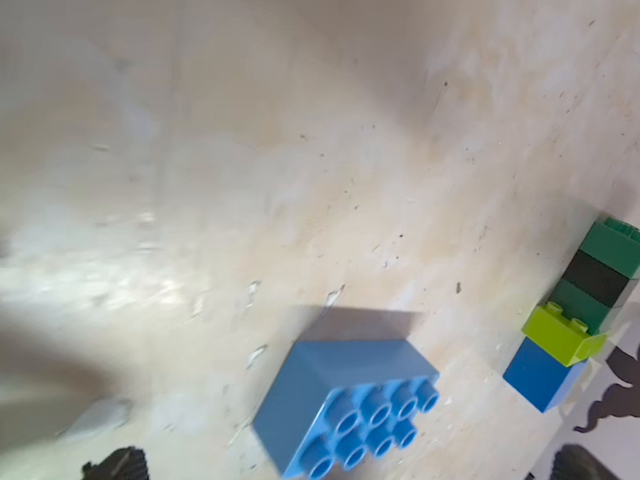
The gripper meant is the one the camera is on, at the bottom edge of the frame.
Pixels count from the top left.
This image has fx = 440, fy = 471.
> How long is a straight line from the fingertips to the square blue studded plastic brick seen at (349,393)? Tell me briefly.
About 3.3 cm straight-line.
